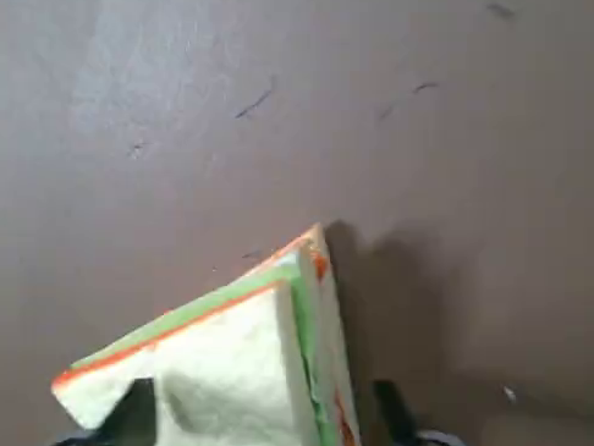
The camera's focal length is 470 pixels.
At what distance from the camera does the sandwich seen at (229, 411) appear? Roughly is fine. 14 centimetres.
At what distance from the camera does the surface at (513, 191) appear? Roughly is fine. 14 centimetres.
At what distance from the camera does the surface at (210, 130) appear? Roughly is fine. 18 centimetres.
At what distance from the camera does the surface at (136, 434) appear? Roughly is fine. 12 centimetres.
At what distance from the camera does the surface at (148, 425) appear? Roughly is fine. 14 centimetres.
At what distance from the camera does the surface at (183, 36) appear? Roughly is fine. 18 centimetres.
